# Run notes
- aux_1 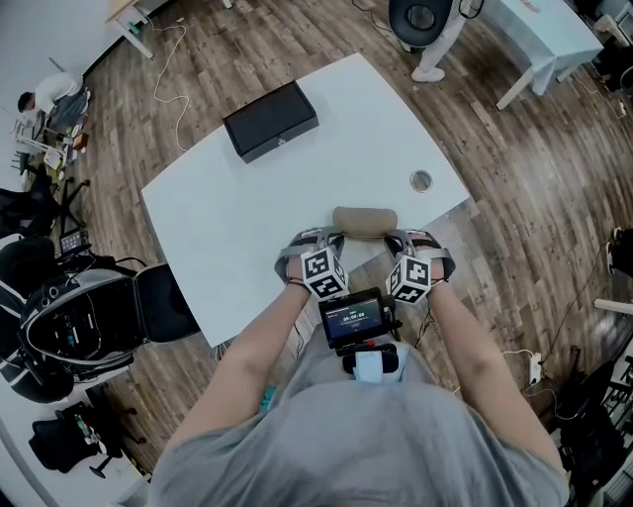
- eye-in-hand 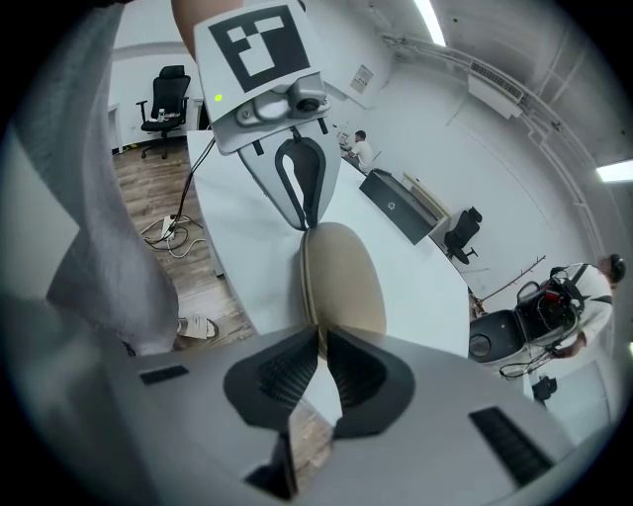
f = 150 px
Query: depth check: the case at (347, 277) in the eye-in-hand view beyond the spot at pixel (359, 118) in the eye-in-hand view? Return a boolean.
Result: false
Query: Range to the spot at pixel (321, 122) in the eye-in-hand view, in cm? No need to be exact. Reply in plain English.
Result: The spot at pixel (321, 122) in the eye-in-hand view sits 12 centimeters from the camera.
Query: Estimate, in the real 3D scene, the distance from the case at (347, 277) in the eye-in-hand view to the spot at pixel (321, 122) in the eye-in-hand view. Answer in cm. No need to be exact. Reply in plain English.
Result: The vector from the case at (347, 277) in the eye-in-hand view to the spot at pixel (321, 122) in the eye-in-hand view has a length of 15 centimeters.
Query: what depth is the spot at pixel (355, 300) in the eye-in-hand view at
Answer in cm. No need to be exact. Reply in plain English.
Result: The camera is separated from the spot at pixel (355, 300) in the eye-in-hand view by 13 centimeters.
